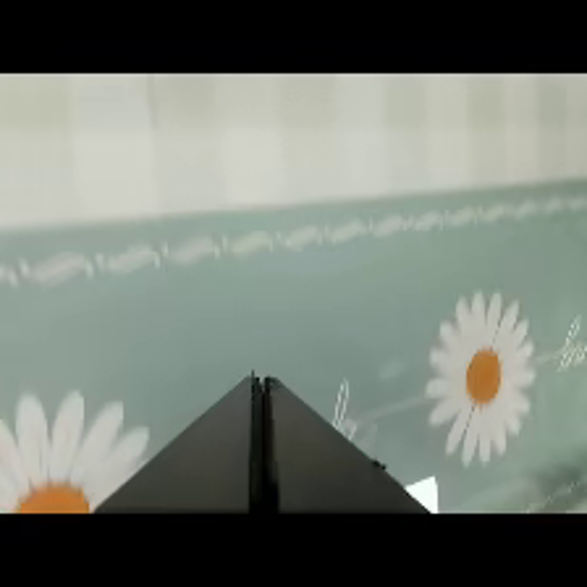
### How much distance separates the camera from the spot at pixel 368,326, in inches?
15.6 in

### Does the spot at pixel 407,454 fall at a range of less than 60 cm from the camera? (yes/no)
yes

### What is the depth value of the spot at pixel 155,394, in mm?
325 mm

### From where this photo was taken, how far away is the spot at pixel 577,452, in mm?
529 mm

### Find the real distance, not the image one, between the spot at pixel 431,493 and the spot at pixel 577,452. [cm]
17.3 cm

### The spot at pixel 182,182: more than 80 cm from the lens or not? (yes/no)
no

